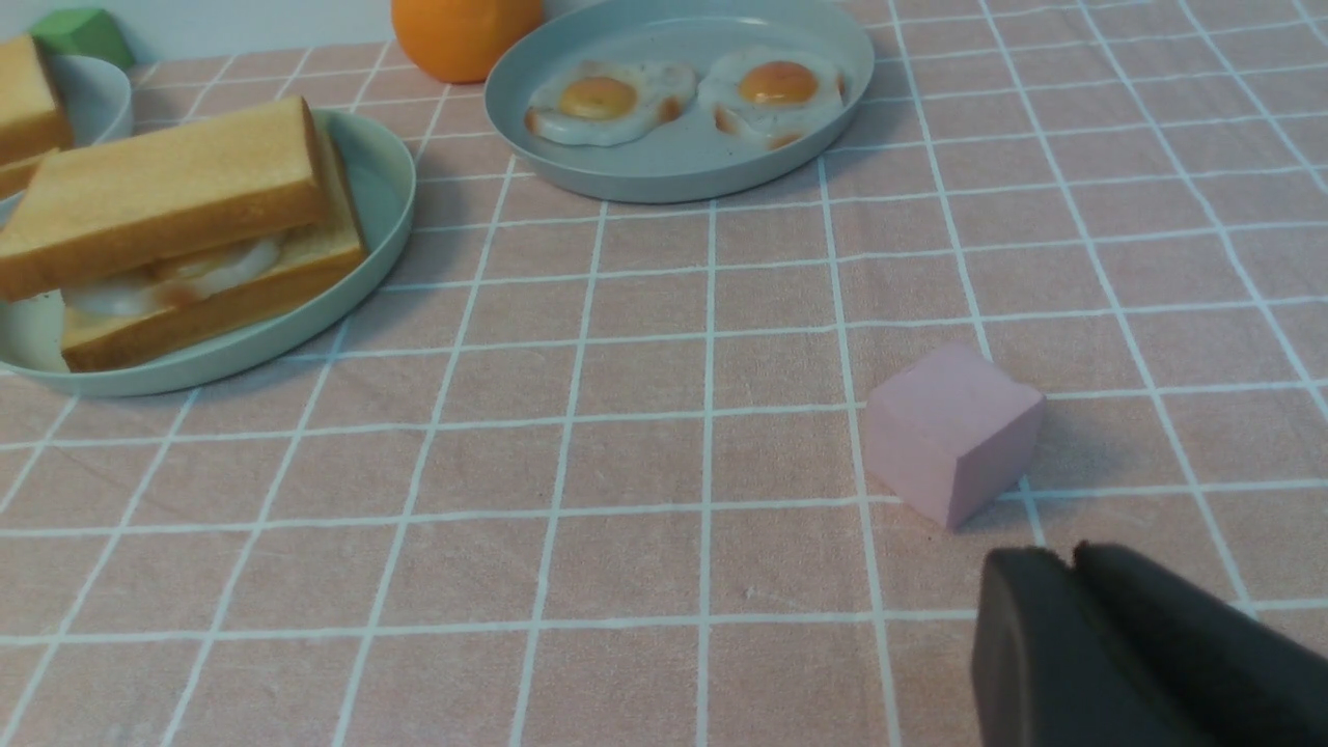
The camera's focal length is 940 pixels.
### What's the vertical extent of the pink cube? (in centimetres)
3.8

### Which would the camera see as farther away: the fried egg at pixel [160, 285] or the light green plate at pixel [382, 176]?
light green plate

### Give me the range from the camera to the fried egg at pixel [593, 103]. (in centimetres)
45.8

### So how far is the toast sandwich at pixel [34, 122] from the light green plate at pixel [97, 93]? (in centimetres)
7.1

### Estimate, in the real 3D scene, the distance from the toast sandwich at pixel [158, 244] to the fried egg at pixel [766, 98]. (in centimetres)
26.9

